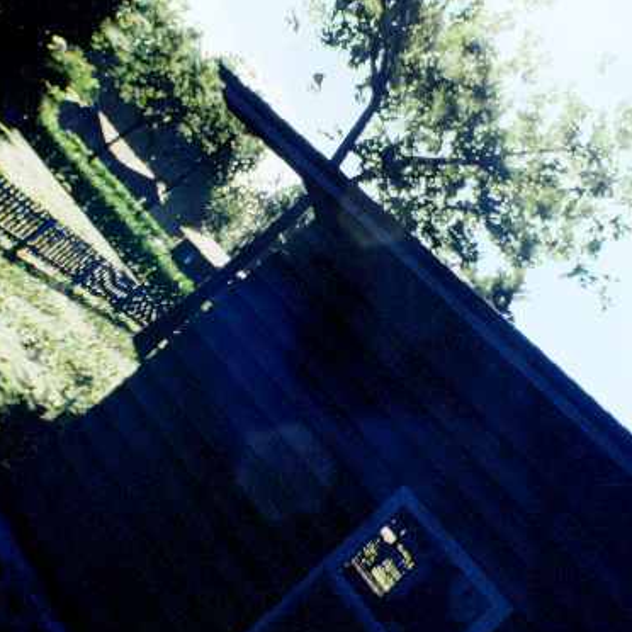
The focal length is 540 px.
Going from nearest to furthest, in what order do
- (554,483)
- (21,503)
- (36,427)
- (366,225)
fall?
(366,225) < (554,483) < (21,503) < (36,427)

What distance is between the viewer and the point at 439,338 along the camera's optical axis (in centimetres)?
412

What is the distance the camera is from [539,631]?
3.39 meters

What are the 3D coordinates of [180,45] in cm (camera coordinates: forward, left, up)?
(5701, 1378, 2793)

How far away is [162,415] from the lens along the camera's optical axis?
4315 millimetres

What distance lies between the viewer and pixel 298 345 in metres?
4.31

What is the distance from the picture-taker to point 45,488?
4285 mm

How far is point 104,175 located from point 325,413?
71708mm

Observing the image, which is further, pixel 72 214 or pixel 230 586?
pixel 72 214

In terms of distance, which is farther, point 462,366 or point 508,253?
point 508,253

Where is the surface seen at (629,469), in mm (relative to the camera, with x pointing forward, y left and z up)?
(2504, -1487, -727)

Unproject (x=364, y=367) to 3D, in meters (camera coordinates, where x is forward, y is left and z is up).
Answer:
(4.15, -0.38, -0.40)

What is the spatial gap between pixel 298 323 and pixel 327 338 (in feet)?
0.89

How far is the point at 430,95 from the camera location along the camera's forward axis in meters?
22.2

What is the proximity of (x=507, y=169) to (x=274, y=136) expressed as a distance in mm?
17991

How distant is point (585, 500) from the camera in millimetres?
3581

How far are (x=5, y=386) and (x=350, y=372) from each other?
6731 millimetres

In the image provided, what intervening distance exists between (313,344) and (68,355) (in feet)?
29.6

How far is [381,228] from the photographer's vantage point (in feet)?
10.3

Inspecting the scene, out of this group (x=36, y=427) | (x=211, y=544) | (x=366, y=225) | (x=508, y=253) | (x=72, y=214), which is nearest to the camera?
(x=366, y=225)

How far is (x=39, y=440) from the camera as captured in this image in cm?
804

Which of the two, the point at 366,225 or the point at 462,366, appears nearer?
the point at 366,225

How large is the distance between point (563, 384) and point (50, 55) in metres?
38.6
